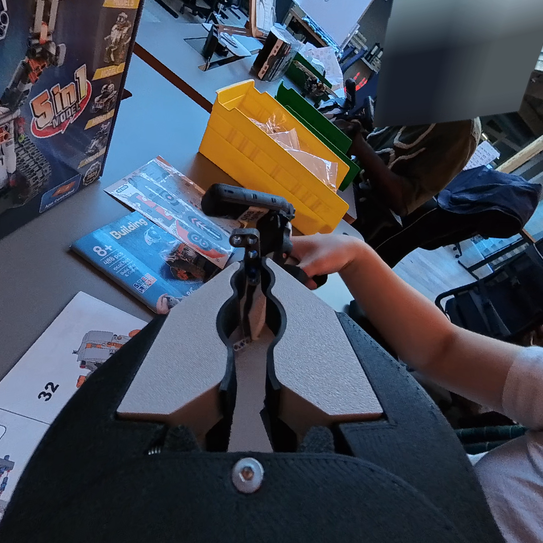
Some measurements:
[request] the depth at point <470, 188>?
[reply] I'd estimate 121.3 cm.
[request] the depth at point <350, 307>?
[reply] I'd estimate 48.2 cm.
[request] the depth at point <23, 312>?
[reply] I'd estimate 19.7 cm.
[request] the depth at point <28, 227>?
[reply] I'd estimate 23.5 cm.
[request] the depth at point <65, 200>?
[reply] I'd estimate 27.6 cm.
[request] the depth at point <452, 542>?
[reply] I'd estimate 4.2 cm.
